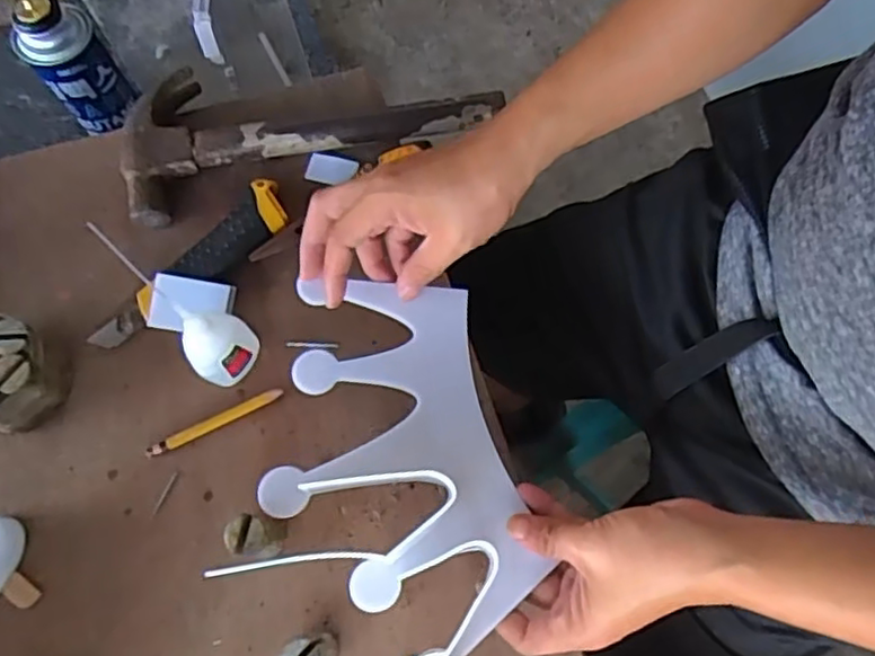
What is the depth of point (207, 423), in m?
0.50
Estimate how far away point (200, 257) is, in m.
0.52
